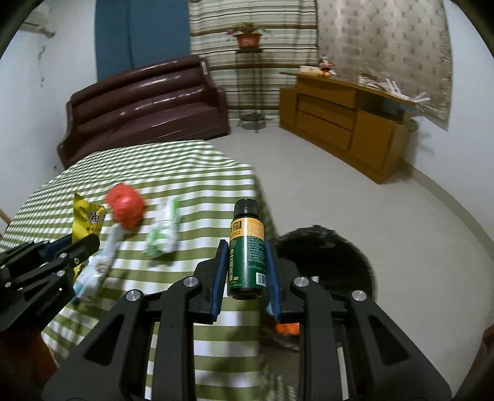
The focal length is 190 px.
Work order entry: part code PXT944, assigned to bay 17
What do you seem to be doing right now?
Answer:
I seem to be moving a small bottle between the table and the bin.
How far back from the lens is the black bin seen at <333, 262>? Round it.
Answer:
around 0.33m
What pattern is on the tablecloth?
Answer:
Green and white checks
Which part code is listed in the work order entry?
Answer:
PXT944
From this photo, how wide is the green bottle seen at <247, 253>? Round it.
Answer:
around 0.02m
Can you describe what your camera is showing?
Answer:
My gripper is holding a small green bottle with a black cap beside a cloth-covered table with several items on it, in a room with a dark leather sofa, a wooden cabinet and a bin lined with a black bag.
